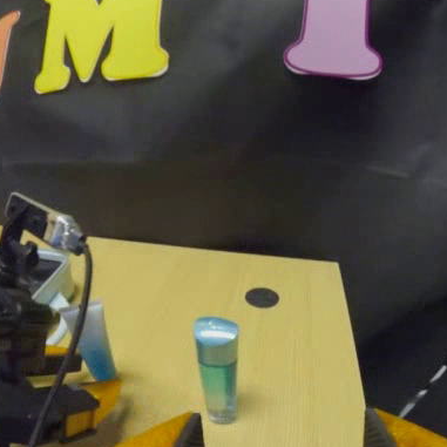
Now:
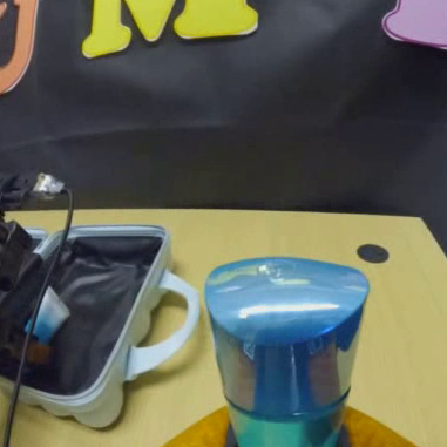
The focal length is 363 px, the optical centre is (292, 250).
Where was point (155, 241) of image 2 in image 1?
[55, 265]
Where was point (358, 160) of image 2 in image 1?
[265, 200]
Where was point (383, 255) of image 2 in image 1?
[272, 299]
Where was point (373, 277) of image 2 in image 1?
[253, 322]
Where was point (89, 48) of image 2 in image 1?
[39, 85]
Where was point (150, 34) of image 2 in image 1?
[83, 75]
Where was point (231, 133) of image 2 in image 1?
[145, 170]
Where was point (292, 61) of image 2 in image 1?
[199, 99]
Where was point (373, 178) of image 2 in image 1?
[282, 219]
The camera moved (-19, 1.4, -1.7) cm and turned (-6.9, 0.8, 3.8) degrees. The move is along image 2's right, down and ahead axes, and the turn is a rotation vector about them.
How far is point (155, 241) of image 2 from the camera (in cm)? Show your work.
Match in image 1: (55, 265)
Lens distortion: too large to triangulate
Depth ≈ 50.9 cm
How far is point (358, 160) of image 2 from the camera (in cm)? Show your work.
Match in image 1: (265, 200)
Lens distortion: too large to triangulate
Depth ≈ 65.6 cm
